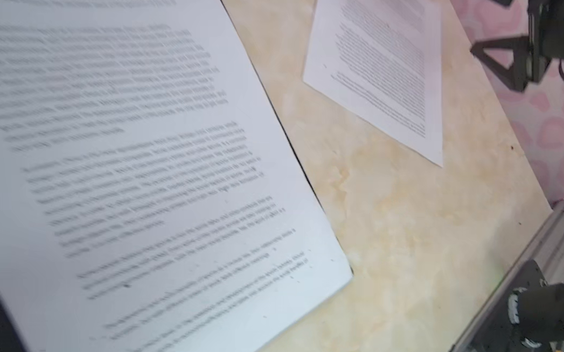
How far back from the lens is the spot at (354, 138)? 39.1 cm
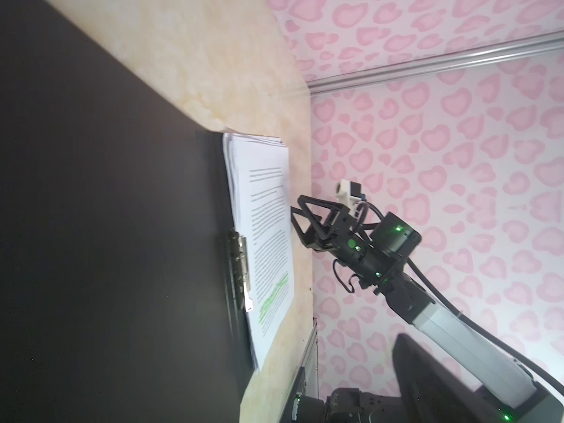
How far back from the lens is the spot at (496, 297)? 67.3 cm
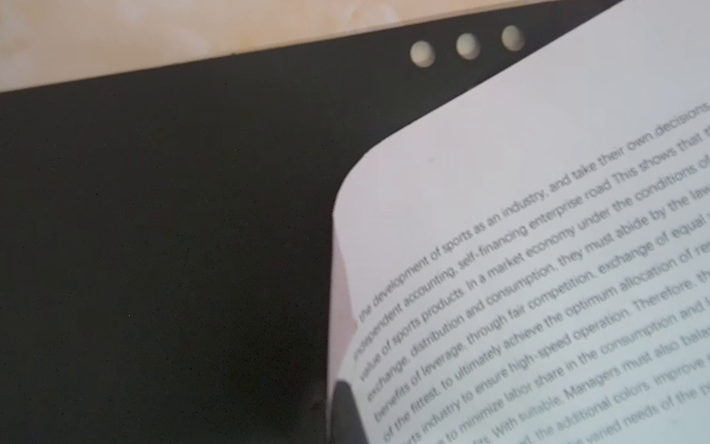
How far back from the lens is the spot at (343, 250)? 12.6 cm
